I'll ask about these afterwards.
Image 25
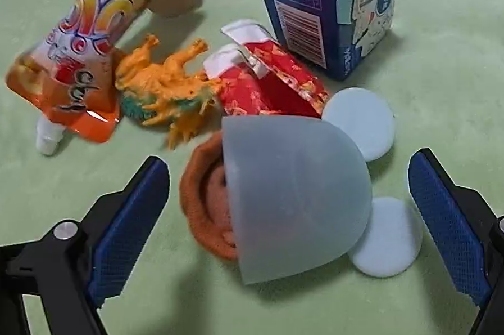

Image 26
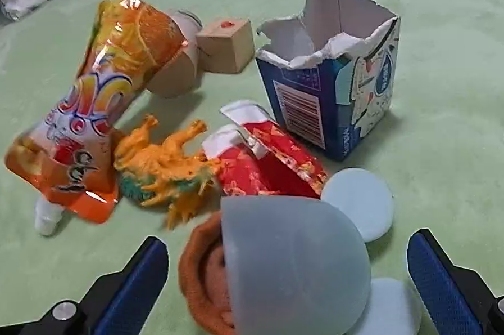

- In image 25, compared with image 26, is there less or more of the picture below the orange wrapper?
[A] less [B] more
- B
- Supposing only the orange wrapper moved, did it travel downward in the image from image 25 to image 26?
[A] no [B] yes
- B
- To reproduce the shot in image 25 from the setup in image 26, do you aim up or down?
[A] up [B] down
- B
